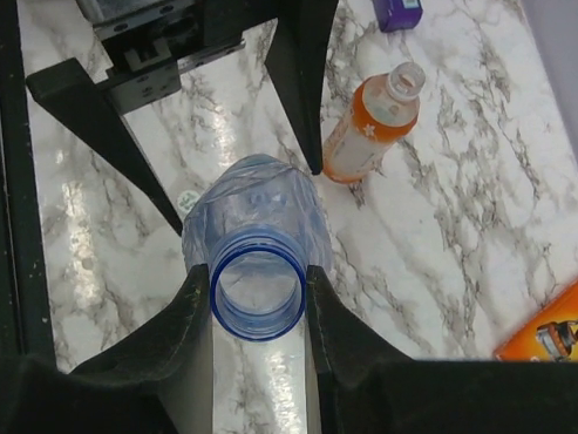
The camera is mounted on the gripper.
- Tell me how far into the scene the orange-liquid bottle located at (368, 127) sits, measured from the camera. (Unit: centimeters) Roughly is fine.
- Roughly 43 cm
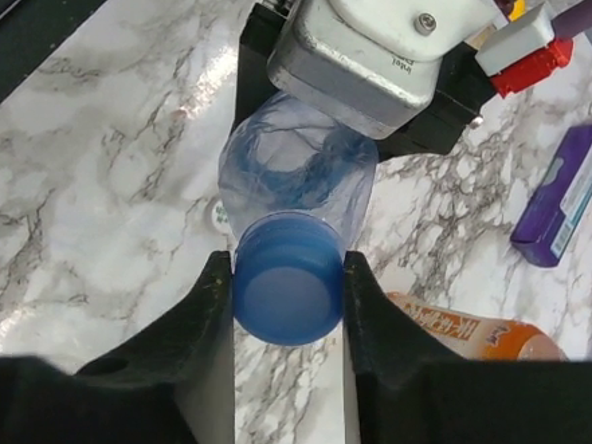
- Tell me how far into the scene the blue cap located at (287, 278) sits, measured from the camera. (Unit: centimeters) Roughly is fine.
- Roughly 14 cm
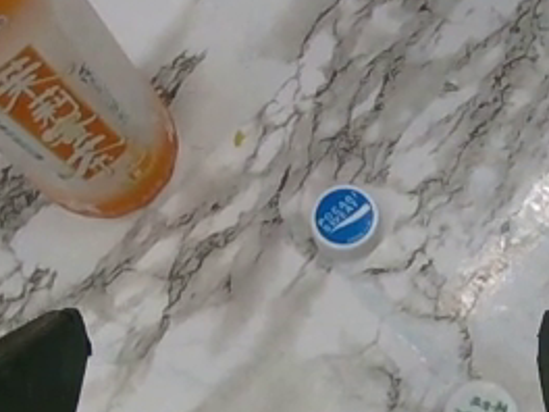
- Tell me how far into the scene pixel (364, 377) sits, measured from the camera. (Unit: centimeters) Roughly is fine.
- Roughly 33 cm
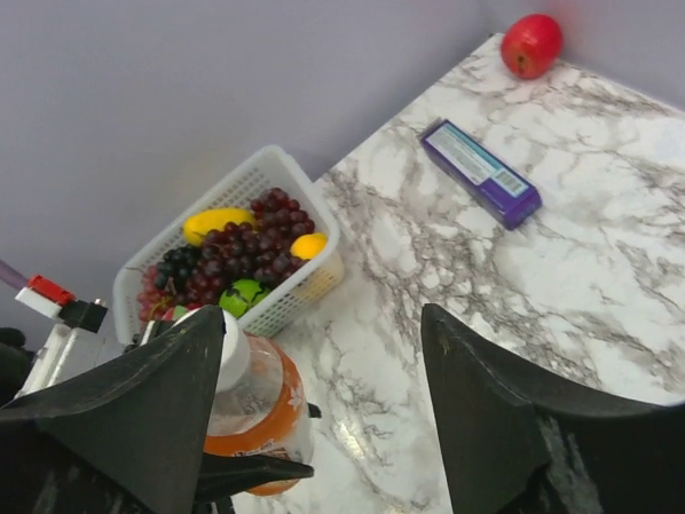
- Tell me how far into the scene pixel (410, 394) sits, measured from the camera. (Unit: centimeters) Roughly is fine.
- Roughly 51 cm
